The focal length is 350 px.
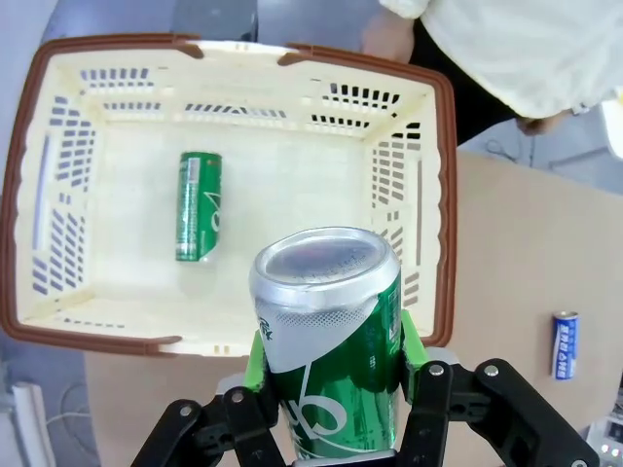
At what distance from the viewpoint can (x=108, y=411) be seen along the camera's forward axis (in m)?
0.396

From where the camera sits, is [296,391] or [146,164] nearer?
[296,391]

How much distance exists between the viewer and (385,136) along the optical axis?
0.416m

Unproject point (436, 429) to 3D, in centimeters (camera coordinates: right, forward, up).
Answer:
(3.1, 7.5, -4.7)

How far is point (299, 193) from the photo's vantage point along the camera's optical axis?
465 millimetres

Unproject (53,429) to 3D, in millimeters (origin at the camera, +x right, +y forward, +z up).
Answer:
(-1018, 962, -747)

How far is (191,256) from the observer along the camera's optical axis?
0.383m

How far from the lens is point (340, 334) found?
3.93 inches

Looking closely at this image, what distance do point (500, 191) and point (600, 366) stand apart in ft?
1.800

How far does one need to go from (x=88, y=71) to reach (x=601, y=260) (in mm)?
969

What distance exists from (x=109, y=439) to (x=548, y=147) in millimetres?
2179

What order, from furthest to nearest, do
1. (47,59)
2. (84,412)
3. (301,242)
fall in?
(84,412) → (47,59) → (301,242)

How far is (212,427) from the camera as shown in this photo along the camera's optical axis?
90mm

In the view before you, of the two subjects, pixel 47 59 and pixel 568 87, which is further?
pixel 568 87

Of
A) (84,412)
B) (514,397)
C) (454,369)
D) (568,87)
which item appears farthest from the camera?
(84,412)

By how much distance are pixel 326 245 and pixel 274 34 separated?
54.12 inches

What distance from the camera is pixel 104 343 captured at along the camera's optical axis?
223 millimetres

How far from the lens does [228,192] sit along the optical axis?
1.458ft

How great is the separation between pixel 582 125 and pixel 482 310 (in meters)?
2.103

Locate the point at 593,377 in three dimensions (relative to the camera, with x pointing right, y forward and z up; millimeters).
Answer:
(674, 606, -332)

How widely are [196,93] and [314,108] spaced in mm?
133

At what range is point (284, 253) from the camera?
12.0 cm

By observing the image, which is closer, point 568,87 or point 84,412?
point 568,87
